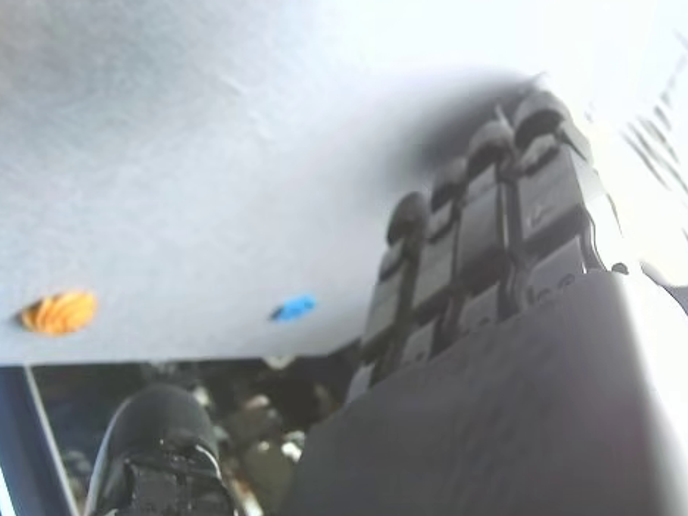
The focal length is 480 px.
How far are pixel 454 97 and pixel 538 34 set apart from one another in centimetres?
6.4

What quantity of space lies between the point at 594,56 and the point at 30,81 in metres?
0.363

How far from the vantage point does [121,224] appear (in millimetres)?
290

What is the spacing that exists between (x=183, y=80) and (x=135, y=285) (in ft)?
0.622

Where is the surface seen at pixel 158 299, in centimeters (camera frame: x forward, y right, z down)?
(39.5, -14.2, 3.3)

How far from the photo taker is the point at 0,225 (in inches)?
9.71

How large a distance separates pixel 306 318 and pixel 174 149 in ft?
1.364

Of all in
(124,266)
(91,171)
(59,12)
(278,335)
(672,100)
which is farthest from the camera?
(278,335)

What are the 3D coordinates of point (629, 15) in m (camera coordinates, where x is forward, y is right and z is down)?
(0.329, 0.203, -0.173)

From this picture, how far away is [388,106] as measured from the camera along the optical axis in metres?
0.300

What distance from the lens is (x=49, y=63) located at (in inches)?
7.26

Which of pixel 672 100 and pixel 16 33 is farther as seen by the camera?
pixel 672 100

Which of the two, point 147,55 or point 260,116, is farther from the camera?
point 260,116

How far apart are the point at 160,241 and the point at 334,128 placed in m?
0.131

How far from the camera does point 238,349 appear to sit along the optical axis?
639 mm

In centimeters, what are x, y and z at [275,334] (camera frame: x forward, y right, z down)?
(65.5, -9.0, 10.2)

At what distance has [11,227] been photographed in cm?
25.1

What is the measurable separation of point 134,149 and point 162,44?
0.197 feet

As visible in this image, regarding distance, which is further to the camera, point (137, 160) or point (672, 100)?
point (672, 100)

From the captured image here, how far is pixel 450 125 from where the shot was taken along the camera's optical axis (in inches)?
14.03

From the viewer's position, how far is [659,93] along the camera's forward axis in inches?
18.71

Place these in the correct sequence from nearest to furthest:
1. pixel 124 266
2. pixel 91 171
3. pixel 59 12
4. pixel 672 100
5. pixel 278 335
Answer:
pixel 59 12 → pixel 91 171 → pixel 124 266 → pixel 672 100 → pixel 278 335

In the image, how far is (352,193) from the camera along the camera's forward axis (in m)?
0.384
